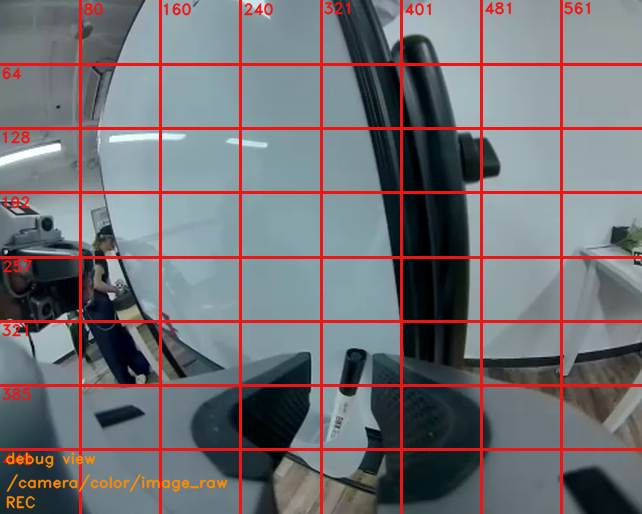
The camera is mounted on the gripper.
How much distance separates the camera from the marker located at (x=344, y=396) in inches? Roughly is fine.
Close to 5 inches.
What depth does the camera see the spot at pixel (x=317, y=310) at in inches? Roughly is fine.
Maybe 6 inches.
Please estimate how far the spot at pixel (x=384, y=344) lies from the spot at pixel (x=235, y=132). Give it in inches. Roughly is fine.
Straight line: 8 inches.
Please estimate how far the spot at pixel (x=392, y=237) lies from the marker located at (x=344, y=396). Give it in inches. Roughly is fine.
I get 5 inches.
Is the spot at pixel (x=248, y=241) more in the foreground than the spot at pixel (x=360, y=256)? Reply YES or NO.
NO
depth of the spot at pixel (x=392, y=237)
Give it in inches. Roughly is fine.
Its depth is about 4 inches.
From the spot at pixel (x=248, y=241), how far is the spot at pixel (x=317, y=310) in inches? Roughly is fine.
Looks like 3 inches.
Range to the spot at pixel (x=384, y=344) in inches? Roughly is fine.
Close to 5 inches.
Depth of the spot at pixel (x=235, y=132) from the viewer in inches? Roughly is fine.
I'd estimate 6 inches.
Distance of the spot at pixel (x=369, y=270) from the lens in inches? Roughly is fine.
About 5 inches.
